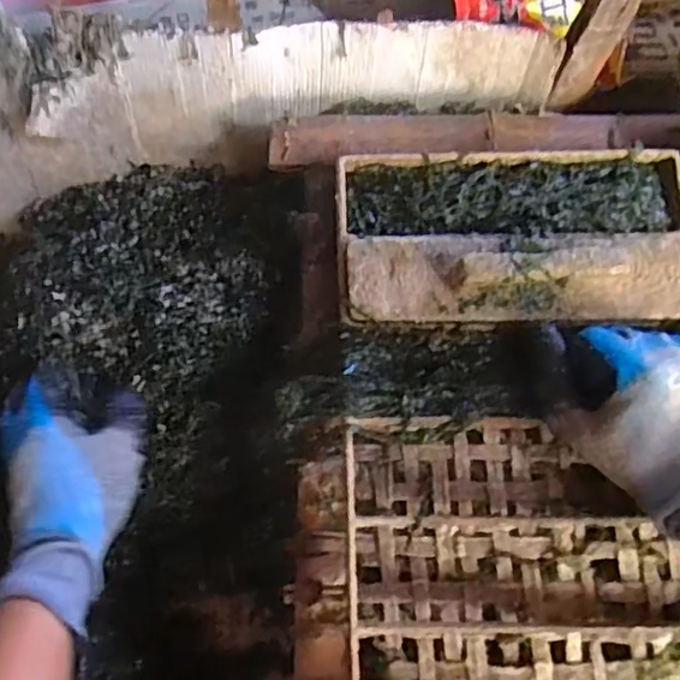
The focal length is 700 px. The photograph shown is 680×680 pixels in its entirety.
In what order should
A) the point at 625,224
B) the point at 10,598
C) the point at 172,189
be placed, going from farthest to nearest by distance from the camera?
the point at 172,189, the point at 625,224, the point at 10,598

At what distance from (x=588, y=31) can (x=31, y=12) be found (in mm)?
406

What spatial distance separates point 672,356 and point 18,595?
382mm

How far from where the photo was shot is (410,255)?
456 millimetres

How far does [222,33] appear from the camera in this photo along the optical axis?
485mm

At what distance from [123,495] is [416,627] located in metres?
0.199

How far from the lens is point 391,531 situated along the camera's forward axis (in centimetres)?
45.5

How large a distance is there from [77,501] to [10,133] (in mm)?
331

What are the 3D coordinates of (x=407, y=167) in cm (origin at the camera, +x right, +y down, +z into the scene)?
(4.7, -12.0, 48.7)

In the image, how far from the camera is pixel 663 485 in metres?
0.402

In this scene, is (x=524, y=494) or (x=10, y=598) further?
(x=524, y=494)

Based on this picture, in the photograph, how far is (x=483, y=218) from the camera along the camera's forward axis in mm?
473

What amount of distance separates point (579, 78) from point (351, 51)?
0.167m

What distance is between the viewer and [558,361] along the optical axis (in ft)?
1.419

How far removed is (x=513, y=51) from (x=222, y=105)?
0.728 feet

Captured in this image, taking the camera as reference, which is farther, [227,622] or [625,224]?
[227,622]

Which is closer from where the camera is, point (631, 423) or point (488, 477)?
point (631, 423)

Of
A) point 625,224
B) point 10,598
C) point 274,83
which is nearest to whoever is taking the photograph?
point 10,598

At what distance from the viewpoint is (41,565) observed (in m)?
0.382

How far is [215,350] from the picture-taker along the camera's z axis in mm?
514

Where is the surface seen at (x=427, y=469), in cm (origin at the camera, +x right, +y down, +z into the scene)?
(5.6, 8.3, 46.5)

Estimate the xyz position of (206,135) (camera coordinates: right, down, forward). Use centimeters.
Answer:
(-11.0, -16.9, 56.8)

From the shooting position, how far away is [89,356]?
52.9 cm
